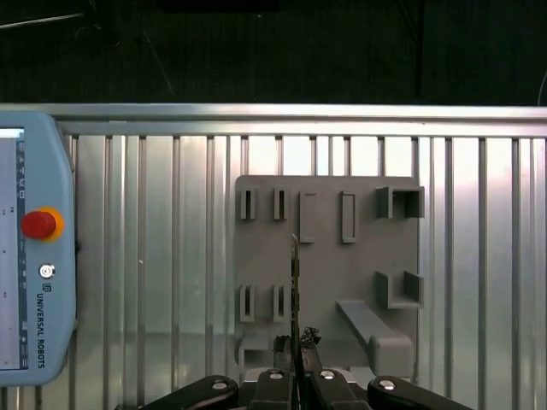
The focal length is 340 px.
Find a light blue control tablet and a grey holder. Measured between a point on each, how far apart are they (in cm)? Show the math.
Light blue control tablet: pixel (37, 188), depth: about 35.7 cm
Grey holder: pixel (355, 222), depth: about 37.3 cm
Difference in the image plane: about 34.5 cm
Depth difference = 37.3 - 35.7 = 1.6 cm
Straight-line distance = sqrt(difference in the image plane^2 + depth difference^2) = sqrt(34.5^2 + 1.6^2) = 34.5 cm
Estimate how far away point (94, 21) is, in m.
1.13
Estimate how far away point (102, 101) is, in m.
1.19
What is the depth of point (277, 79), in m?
1.19
